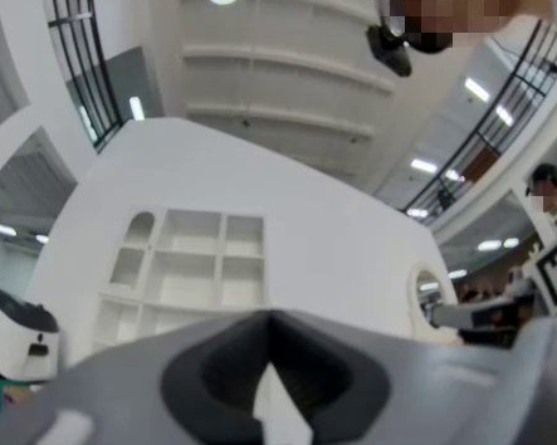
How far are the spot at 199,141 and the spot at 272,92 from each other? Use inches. About 139.7 in, straight-line.
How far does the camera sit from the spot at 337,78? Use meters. Approximately 4.171 m.
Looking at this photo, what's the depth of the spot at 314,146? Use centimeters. Close to 572.0 cm.
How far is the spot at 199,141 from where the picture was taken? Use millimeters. Estimated at 2000 mm.
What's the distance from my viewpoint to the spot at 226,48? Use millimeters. 3375 mm from the camera.
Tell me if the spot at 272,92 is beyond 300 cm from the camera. Yes
